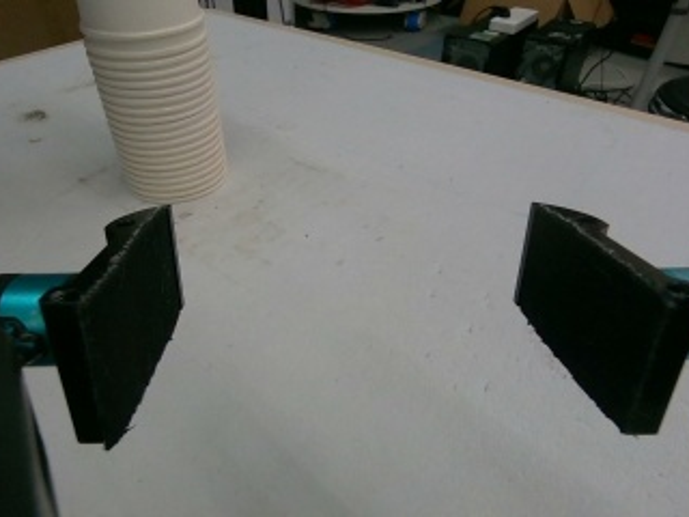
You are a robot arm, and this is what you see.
What's the distance to the point at 108,216 from the camera position?
=> Roughly 29.7 centimetres.
Estimate depth: the point at 545,403.
=> Roughly 20.7 centimetres.
Say the depth of the point at 328,362.
=> Roughly 21.7 centimetres.
Quick one: depth of the point at 261,418?
=> Roughly 19.5 centimetres.
